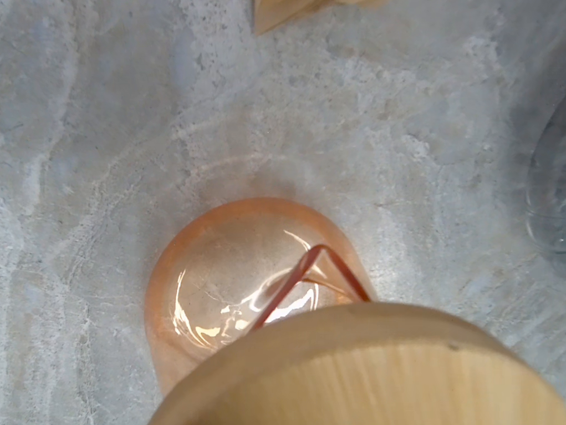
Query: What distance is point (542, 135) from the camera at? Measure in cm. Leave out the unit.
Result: 19.2
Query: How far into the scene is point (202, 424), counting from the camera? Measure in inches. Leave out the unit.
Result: 2.3
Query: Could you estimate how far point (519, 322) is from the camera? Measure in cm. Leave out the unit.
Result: 23.2
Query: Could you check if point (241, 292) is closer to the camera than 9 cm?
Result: no
